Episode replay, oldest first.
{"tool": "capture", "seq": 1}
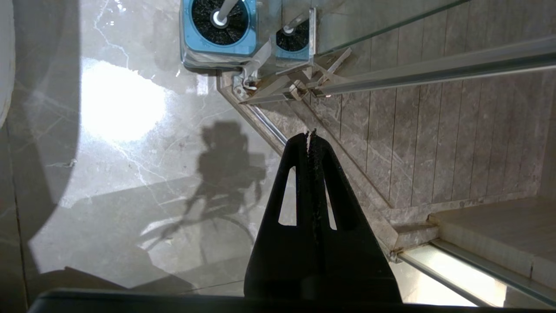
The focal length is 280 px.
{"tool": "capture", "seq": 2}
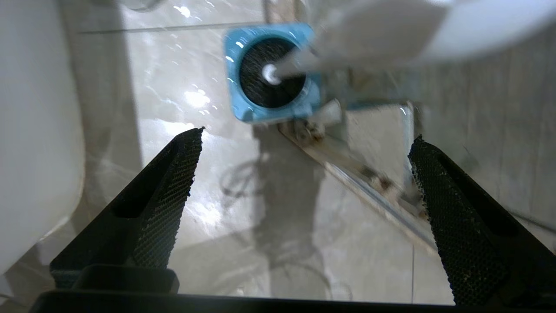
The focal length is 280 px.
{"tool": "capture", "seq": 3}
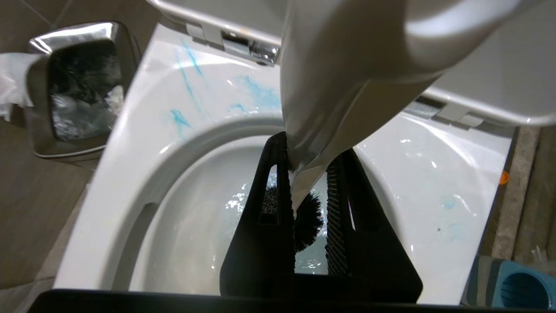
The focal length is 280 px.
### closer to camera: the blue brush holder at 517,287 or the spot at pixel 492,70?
spot at pixel 492,70

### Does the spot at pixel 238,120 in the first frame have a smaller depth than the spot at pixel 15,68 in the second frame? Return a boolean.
false

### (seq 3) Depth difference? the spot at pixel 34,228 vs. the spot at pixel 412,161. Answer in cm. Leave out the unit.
33.0

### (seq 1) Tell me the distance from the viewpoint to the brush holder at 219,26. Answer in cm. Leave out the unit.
39.0

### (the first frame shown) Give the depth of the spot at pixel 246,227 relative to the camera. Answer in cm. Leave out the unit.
62.1

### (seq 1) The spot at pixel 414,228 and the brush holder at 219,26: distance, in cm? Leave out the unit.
72.8

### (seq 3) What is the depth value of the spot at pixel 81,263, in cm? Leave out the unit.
27.1

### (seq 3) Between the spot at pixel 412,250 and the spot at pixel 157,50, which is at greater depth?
spot at pixel 157,50

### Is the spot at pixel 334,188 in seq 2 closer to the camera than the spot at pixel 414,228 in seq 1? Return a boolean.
true

